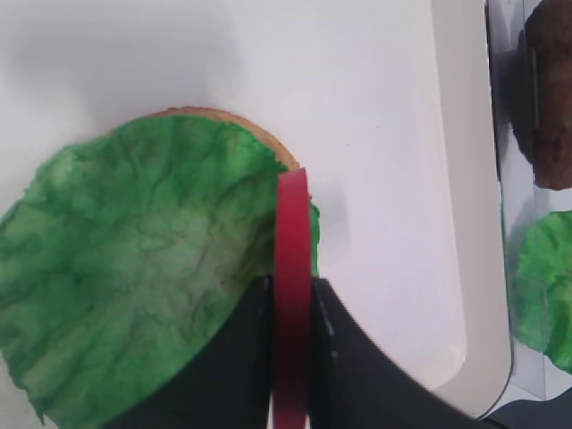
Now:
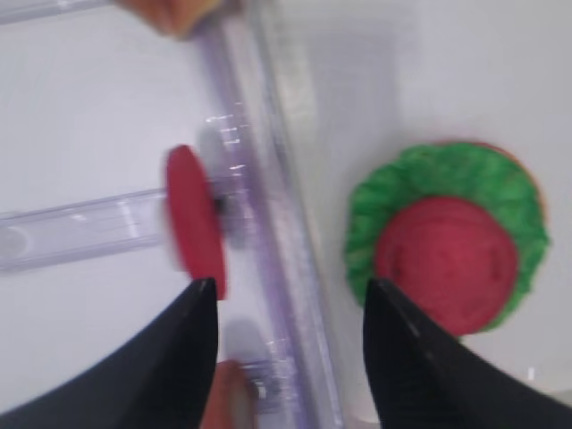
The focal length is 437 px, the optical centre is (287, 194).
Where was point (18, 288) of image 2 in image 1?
out of view
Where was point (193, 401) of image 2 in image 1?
on the gripper
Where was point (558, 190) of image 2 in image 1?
[332, 181]
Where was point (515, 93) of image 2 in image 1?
[257, 48]
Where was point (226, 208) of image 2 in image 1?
out of view
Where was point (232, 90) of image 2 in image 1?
out of view
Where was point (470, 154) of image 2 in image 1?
[198, 137]
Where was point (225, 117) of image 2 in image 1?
out of view
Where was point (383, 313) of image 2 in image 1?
on the gripper
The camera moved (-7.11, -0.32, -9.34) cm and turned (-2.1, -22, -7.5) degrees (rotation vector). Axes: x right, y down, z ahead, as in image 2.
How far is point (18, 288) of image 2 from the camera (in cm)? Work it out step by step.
Match in image 1: out of view, so can't triangulate
Depth by eye ≈ 27.3 cm
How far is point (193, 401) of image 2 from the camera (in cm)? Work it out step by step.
Match in image 1: it moves with the camera, so can't triangulate
Depth by eye ≈ 9.7 cm
